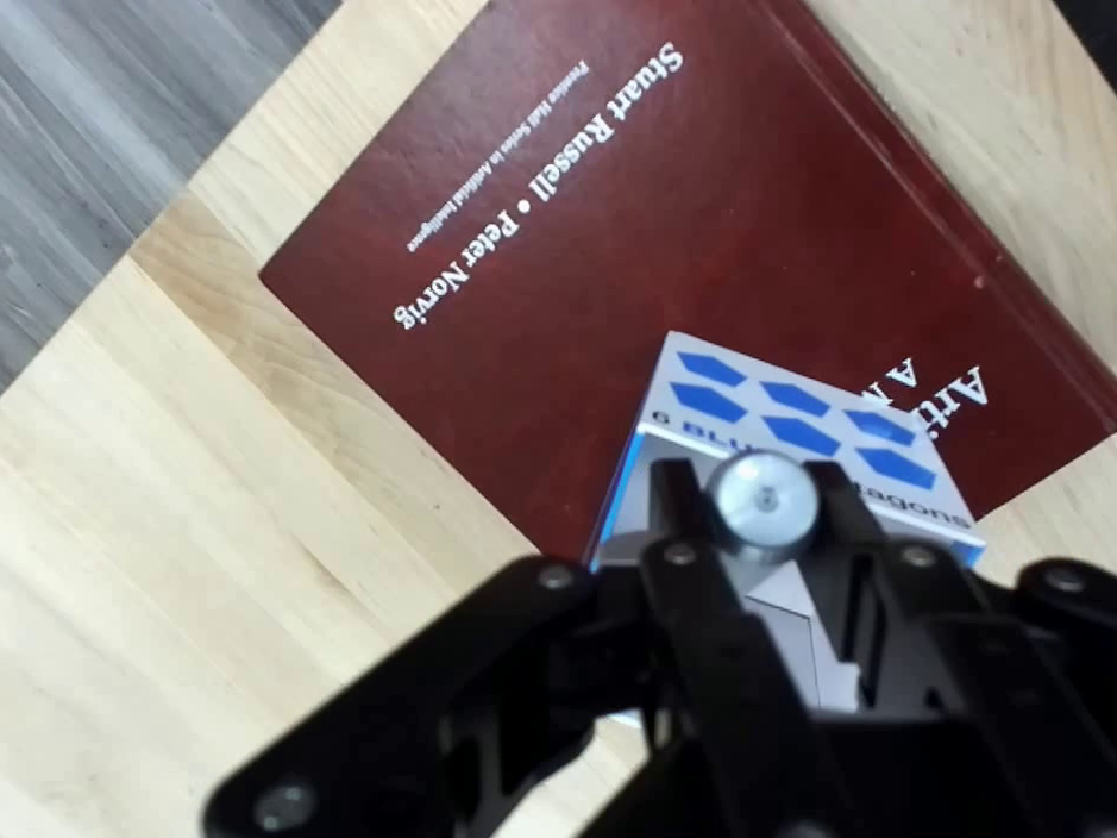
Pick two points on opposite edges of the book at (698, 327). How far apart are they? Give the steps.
Actual size ≈ 19.2 cm
Opposite edges: (512, 521), (895, 123)
Size in the image = √((895 − 512)² + (521 − 123)²) = 552 px
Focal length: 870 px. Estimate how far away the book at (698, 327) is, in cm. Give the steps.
Depth = focal length × actual size ÷ size in the image = 870 × 19.2 ÷ 552 = 30.3 cm
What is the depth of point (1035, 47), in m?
0.288
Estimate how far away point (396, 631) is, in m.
0.411
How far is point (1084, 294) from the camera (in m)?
0.313
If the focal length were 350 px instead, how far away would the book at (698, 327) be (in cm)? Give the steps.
Depth = focal length × actual size ÷ size in the image = 350 × 19.2 ÷ 552 = 12.2 cm
